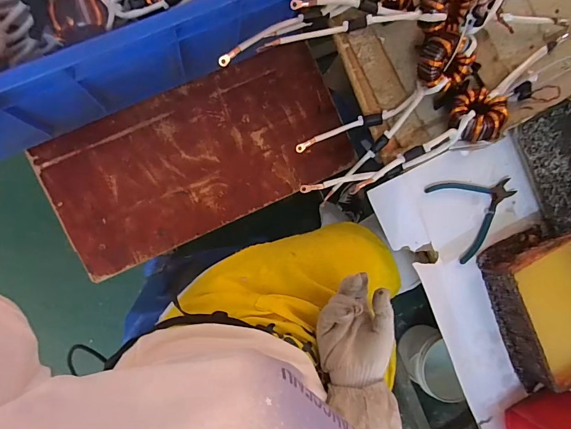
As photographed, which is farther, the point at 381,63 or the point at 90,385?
the point at 381,63

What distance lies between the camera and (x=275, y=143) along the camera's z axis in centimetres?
65.1

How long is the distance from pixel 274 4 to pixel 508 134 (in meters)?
0.400

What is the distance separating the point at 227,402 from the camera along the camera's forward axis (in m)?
0.211

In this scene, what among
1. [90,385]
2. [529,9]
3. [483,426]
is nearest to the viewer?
[90,385]

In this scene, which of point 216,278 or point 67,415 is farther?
point 216,278

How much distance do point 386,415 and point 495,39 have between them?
2.010 feet

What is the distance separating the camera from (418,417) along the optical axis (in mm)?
1217

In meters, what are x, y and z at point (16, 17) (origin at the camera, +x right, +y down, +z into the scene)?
(-0.373, -0.272, 0.523)

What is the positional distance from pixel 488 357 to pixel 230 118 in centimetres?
57.3

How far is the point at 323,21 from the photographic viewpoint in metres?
0.568

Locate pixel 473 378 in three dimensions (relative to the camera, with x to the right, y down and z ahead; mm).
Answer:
(293, 255, 561)

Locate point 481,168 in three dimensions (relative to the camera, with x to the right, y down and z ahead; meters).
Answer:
(0.303, -0.070, 0.569)

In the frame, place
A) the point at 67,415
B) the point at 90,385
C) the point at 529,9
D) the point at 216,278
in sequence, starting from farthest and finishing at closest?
1. the point at 529,9
2. the point at 216,278
3. the point at 90,385
4. the point at 67,415

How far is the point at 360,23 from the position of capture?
0.535m

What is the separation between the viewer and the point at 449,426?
134.8 centimetres

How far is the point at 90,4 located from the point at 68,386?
19.53 inches

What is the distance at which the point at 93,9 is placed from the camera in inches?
19.70

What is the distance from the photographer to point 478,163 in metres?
0.565

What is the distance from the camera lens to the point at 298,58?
656 millimetres

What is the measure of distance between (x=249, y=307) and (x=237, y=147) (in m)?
0.293

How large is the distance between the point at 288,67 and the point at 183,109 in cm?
19.6
